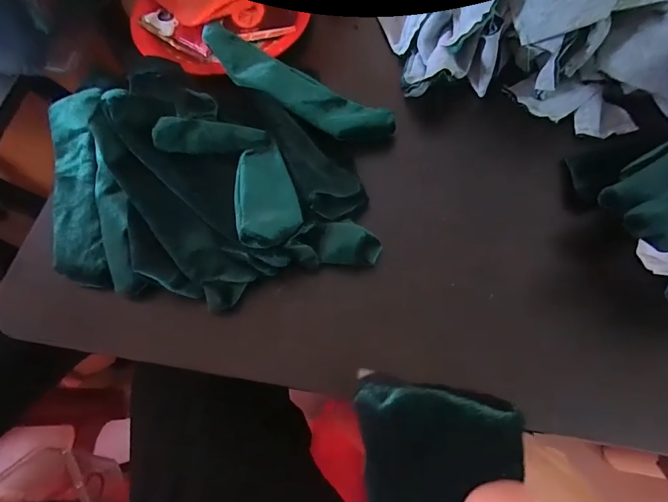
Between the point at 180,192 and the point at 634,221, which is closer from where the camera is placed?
the point at 634,221

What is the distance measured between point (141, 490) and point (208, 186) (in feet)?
0.885

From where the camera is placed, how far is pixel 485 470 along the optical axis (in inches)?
3.86

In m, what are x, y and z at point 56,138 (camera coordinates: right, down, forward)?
(-0.221, -0.089, 0.301)

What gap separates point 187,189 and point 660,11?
14.08 inches

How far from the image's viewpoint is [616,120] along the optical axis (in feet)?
1.003

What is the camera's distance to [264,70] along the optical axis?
310 mm

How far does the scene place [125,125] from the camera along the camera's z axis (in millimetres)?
262

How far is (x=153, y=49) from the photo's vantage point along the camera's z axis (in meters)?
0.348

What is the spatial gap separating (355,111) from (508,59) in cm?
14.9

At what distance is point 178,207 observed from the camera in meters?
0.253

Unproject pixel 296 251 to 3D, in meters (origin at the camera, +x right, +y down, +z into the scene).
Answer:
(-0.025, 0.000, 0.254)

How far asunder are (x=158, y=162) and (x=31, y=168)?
212mm

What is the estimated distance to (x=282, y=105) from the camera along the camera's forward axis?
0.973 ft

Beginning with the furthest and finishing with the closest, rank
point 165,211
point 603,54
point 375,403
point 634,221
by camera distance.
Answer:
point 603,54 > point 165,211 > point 634,221 > point 375,403

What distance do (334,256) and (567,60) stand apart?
0.793 feet

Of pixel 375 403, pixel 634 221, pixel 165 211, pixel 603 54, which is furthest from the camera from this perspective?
pixel 603 54

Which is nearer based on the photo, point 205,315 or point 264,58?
point 205,315

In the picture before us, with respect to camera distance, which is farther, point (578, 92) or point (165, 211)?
point (578, 92)

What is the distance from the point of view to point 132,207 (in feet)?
0.824

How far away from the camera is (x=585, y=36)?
28.1 centimetres

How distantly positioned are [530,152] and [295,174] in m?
0.197

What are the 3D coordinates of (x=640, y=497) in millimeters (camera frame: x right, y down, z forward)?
(759, 611, 939)
